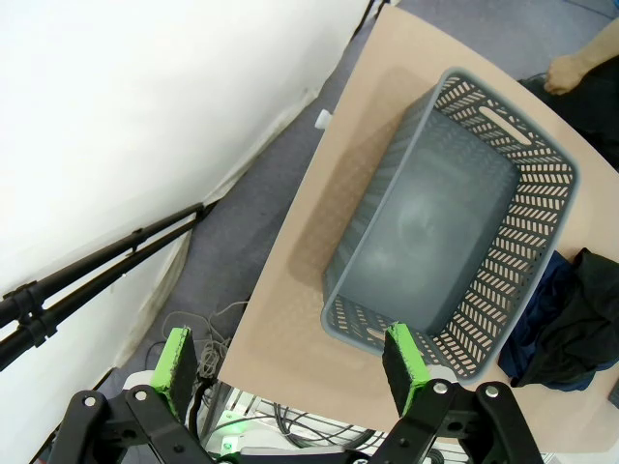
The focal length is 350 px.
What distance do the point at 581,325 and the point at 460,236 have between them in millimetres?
301

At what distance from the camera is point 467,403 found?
0.090 metres

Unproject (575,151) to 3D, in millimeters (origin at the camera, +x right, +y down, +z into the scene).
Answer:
(446, -139, 454)

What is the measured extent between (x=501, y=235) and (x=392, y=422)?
0.347m

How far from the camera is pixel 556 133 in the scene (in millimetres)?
448

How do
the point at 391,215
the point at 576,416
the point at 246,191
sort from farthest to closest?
the point at 246,191, the point at 576,416, the point at 391,215

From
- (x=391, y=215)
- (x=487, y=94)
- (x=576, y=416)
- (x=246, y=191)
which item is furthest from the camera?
(x=246, y=191)

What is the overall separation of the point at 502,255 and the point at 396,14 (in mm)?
364

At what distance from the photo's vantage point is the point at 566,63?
1.966ft

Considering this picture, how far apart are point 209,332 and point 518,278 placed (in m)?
1.179

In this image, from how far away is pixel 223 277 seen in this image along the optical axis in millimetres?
1279

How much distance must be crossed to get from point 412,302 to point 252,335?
0.754 feet

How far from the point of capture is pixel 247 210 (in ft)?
4.078

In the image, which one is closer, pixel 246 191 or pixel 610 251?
pixel 610 251

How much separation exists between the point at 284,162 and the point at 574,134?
0.941m

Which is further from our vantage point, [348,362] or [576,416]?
[576,416]

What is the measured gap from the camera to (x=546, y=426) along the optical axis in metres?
0.547

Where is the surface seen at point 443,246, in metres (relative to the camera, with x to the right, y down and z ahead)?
(0.187, 0.018, 0.465)

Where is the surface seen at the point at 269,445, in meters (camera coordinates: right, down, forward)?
(-0.084, 0.446, 0.646)

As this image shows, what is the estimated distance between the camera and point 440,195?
45.2cm

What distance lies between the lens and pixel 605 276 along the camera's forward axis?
45.3 centimetres

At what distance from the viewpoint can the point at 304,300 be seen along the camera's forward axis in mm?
469

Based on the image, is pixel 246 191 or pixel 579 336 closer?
pixel 579 336
